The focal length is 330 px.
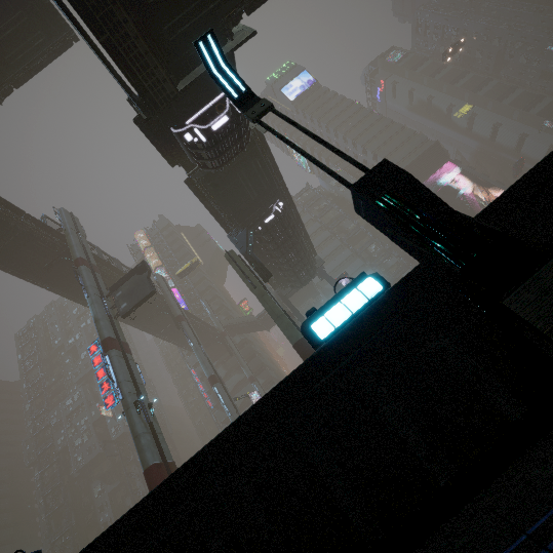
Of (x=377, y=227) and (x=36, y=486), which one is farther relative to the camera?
(x=36, y=486)

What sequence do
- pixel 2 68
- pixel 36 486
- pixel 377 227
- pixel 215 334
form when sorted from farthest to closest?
pixel 36 486 > pixel 215 334 > pixel 2 68 > pixel 377 227

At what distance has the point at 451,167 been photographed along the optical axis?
66161 mm

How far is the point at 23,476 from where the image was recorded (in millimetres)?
78814

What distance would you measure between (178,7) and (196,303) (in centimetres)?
5992

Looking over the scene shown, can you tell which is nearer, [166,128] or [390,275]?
[166,128]

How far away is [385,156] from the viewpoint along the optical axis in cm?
6635

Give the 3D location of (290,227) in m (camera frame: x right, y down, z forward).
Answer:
(1.12, -4.05, 26.59)

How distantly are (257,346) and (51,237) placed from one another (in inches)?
1785

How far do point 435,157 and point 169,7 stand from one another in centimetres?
6568

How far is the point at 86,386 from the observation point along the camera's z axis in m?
71.3

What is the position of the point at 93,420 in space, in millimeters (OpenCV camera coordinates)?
(-36633, 28586, 65787)

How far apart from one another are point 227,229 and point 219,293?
167 ft

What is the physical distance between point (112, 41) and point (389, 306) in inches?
459

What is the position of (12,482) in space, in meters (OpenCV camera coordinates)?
(-61.94, 48.18, 77.09)

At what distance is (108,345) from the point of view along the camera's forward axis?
2216cm

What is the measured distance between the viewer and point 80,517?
201ft

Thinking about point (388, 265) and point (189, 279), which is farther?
point (189, 279)

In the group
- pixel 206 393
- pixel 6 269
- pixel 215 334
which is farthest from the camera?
pixel 206 393

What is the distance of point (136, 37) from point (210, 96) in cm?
493

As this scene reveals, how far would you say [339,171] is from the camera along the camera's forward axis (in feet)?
243

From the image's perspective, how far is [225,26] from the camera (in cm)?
1193

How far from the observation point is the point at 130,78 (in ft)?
35.2
